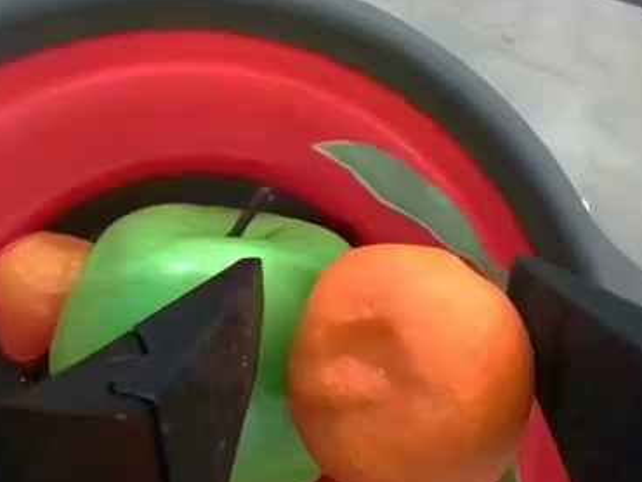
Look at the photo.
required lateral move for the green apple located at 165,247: Left
